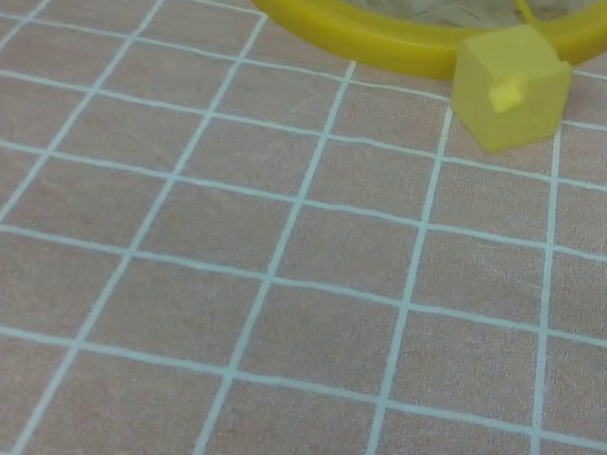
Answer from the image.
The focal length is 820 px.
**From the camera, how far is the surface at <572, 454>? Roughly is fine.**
26 centimeters.

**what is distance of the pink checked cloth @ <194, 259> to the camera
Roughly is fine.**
31 centimeters.

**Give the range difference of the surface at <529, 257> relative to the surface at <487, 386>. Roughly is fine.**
4 centimeters.

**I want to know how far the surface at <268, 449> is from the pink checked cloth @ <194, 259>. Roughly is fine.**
8 centimeters.

